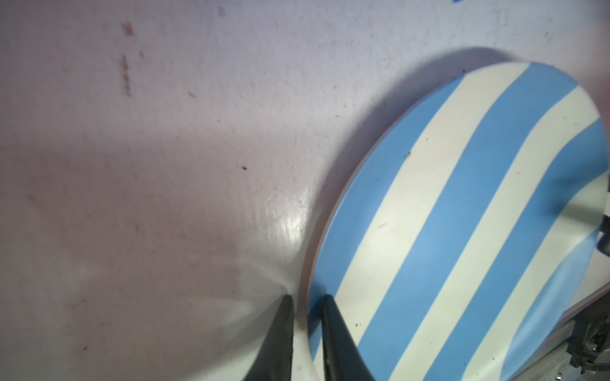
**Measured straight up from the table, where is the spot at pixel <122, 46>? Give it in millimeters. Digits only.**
0

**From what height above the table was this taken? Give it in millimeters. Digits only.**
78

